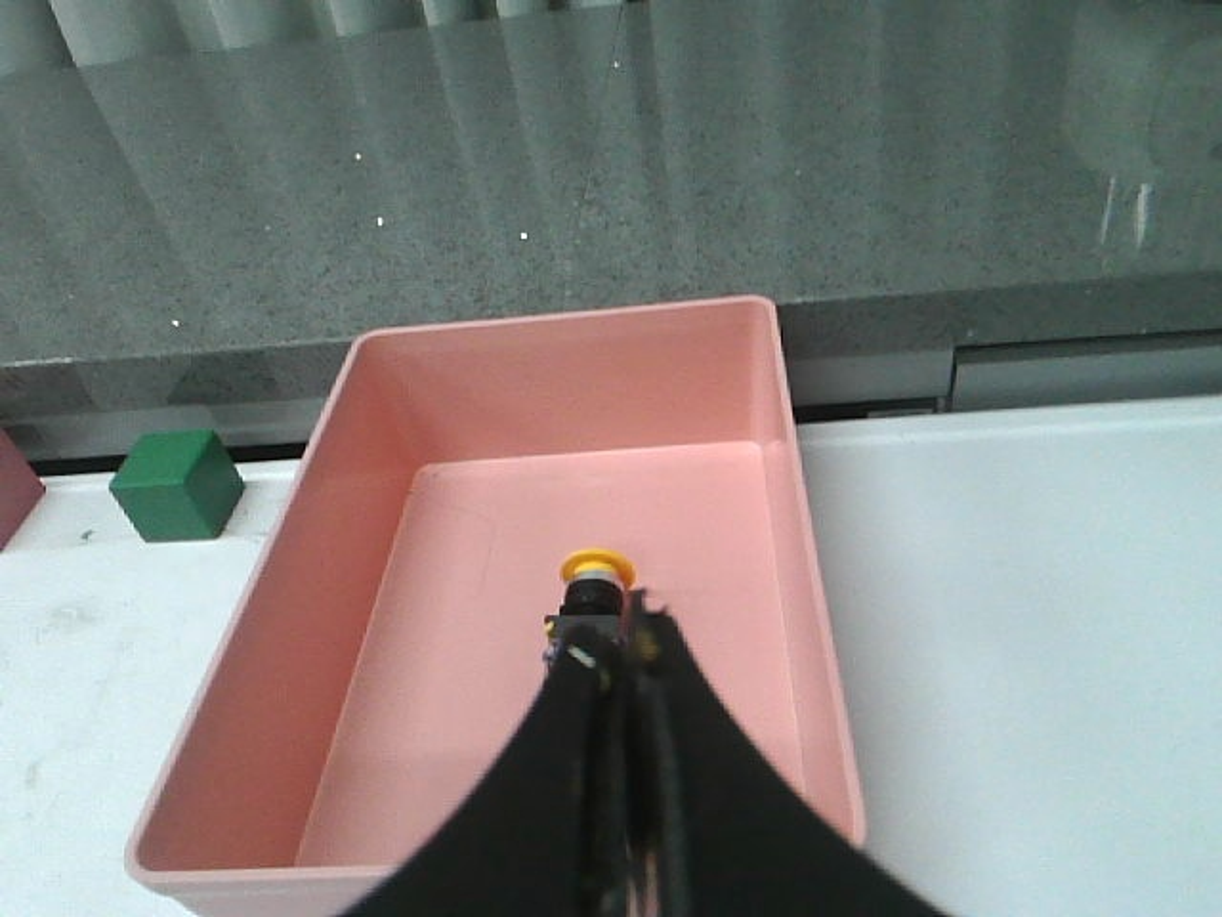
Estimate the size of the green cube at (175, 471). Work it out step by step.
Physical size: about 6.5 cm
Opposite edges: (173, 433), (179, 540)
Size in pixels = sqrt((179 - 173)^2 + (540 - 433)^2) = 107 px
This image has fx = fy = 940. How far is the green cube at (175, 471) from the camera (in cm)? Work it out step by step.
Depth = focal length * physical size / size in pixels = 940 * 6.5 / 107 = 57.1 cm
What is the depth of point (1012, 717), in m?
0.419
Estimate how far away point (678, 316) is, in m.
0.525
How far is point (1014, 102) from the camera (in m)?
0.695
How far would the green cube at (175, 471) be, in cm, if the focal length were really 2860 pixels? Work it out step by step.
Depth = focal length * physical size / size in pixels = 2860 * 6.5 / 107 = 173.7 cm
